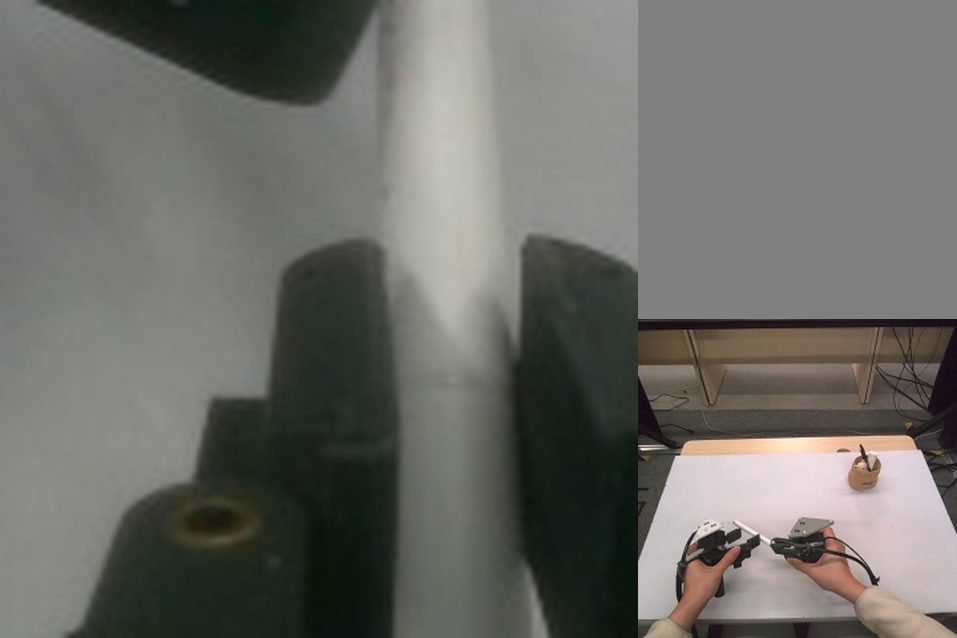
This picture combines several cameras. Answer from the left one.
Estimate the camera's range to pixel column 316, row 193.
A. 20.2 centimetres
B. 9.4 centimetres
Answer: A
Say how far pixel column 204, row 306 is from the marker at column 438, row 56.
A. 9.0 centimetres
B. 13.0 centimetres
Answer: A
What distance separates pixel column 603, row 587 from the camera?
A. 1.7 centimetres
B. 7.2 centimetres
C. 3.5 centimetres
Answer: B
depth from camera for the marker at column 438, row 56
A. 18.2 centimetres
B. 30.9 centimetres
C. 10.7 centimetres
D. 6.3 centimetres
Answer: C
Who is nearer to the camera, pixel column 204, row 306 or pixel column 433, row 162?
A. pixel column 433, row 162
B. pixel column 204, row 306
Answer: A
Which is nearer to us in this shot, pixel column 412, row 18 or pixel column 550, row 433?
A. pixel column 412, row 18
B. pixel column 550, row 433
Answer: B
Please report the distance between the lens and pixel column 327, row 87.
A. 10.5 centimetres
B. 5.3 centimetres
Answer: A
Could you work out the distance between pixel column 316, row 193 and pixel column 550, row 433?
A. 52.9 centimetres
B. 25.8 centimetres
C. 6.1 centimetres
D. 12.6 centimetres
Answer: D
